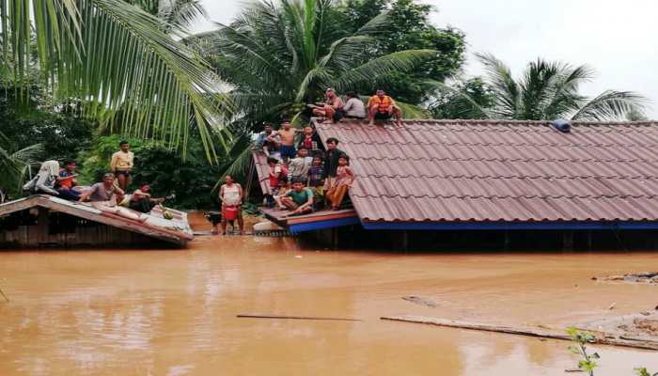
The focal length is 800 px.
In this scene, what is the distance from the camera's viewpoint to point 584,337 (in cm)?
442

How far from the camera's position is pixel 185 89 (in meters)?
5.45

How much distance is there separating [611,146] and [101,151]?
45.3ft

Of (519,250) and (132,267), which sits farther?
(519,250)

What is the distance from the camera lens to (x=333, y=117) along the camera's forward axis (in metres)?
15.9

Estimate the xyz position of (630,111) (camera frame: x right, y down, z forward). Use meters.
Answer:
(8.81, -2.24, 23.39)

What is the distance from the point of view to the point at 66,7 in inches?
205

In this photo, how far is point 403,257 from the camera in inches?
491

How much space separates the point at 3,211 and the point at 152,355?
8.59m

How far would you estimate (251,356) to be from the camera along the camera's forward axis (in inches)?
225

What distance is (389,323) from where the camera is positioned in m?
6.83

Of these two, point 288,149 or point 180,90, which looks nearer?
point 180,90

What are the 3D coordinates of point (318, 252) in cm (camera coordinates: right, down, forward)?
(-18, 107, 1333)

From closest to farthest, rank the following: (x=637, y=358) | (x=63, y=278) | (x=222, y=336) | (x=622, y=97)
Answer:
(x=637, y=358)
(x=222, y=336)
(x=63, y=278)
(x=622, y=97)

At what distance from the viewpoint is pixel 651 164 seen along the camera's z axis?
15133 millimetres

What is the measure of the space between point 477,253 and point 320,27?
11.2 metres

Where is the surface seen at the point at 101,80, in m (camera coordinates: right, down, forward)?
(-1.56, -0.74, 5.50)

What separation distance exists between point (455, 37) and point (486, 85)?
6.98ft

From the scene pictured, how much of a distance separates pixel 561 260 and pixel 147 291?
20.9ft

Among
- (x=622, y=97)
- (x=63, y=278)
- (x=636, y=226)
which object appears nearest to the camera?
(x=63, y=278)

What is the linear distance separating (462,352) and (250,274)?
16.9 feet

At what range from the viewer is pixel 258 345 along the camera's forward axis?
6.08 meters
